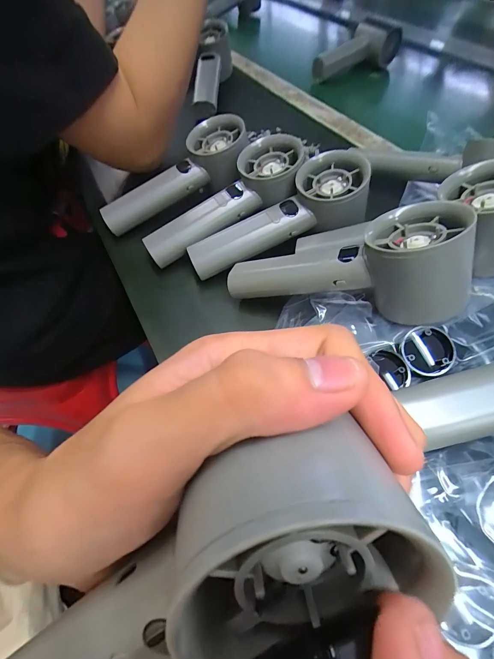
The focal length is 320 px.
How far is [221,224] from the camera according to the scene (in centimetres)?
27.9

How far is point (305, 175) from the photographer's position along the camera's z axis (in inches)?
10.68

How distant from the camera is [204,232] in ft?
0.912

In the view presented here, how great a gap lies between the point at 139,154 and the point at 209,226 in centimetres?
14.6

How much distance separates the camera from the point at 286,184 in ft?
0.890

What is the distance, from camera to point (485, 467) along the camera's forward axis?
0.169 m

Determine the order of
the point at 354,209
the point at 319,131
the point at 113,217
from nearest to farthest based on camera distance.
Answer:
the point at 354,209
the point at 113,217
the point at 319,131

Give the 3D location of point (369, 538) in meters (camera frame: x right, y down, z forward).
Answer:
(0.026, 0.044, 0.068)

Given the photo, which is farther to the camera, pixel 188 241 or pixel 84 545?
pixel 188 241

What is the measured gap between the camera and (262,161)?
0.289m

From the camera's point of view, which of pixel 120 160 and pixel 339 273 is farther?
pixel 120 160

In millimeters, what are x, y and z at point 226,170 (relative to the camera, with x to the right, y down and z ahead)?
(-20, -153, 309)

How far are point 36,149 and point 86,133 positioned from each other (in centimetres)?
5.1

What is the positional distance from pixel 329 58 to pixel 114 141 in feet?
1.163

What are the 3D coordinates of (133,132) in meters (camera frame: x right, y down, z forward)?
(-0.112, -0.193, 0.316)

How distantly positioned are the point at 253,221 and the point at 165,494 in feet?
0.795

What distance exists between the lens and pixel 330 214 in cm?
26.1

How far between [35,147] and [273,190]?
0.728ft

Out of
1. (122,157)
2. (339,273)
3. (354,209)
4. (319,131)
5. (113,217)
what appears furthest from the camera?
(319,131)

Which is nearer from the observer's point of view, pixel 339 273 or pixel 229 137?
pixel 339 273

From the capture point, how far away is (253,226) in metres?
0.273

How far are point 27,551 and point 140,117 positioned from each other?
348 mm

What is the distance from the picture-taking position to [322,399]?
71 mm
